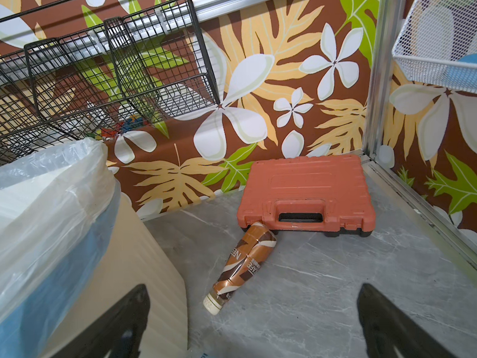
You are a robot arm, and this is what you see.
<question>how long the red-brown tool case in real life
I need it in inches. Roughly is fine.</question>
<answer>10 inches</answer>
<question>Depth to the red-brown tool case, please. I need it in inches. Roughly is fine.</question>
<answer>17 inches</answer>
